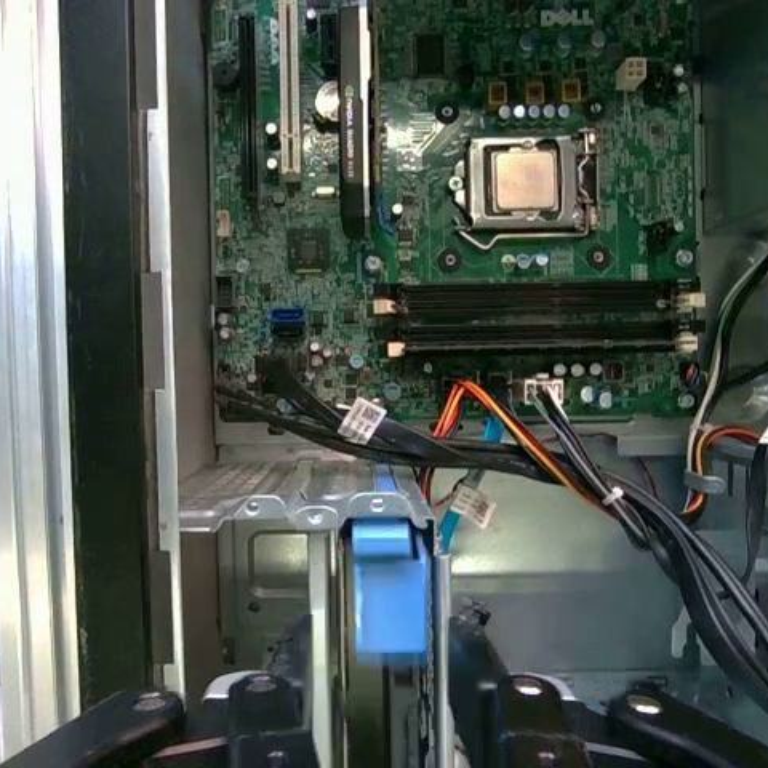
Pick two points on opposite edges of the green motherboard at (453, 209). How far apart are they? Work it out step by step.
Actual size ≈ 24.5 cm
Edges: (213, 211), (694, 207)
Size in the image = sqrt((694 - 213)^2 + (211 - 207)^2) = 481 px
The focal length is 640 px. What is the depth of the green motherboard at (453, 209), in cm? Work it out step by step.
Distance from the camera = focal length * actual size / size in the image = 640 * 24.5 / 481 = 32.6 cm
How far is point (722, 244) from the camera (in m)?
0.329
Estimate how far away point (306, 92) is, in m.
0.317
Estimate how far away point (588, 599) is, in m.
0.342
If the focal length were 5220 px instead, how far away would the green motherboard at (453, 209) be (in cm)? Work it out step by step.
Distance from the camera = focal length * actual size / size in the image = 5220 * 24.5 / 481 = 265.9 cm
